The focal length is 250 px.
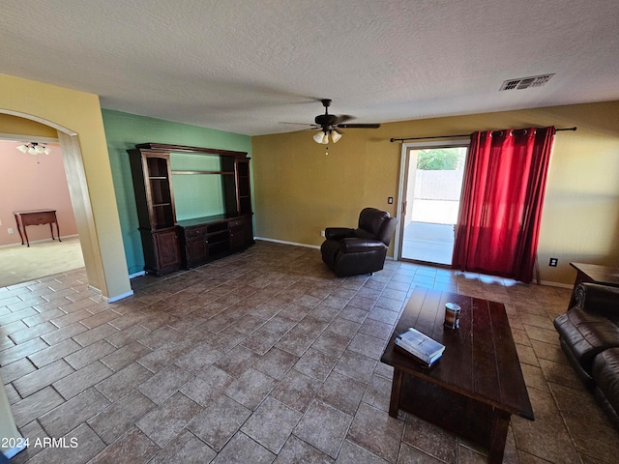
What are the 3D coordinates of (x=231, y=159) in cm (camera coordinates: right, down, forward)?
(-156, -147, 500)

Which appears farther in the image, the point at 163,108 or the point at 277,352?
the point at 163,108

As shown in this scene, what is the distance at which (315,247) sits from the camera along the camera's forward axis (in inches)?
216

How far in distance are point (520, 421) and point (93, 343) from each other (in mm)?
3484

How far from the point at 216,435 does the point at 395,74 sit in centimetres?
309

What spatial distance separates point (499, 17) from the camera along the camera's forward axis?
145 cm

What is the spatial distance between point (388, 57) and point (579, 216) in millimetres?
3531

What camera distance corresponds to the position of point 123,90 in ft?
8.63

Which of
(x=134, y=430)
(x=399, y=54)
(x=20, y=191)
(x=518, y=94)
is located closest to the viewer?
(x=134, y=430)

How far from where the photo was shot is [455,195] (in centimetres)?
469

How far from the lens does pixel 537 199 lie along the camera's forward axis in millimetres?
3416

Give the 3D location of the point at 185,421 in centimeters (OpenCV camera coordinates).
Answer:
(-80, 122, 160)

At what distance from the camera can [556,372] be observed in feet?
6.52

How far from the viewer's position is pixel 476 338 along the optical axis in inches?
68.9

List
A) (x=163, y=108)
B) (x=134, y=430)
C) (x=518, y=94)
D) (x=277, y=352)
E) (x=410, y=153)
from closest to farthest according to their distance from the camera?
(x=134, y=430), (x=277, y=352), (x=518, y=94), (x=163, y=108), (x=410, y=153)

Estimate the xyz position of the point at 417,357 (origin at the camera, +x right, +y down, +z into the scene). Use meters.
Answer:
(0.65, 0.75, 1.50)

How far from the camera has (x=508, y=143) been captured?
3488 millimetres

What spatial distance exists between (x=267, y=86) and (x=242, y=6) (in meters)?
1.23

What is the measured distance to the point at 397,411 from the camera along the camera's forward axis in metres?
1.62

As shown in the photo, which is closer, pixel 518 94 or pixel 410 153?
pixel 518 94

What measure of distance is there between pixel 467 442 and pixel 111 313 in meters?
3.52

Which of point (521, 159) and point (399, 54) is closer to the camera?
point (399, 54)

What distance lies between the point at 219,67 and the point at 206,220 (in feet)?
9.77
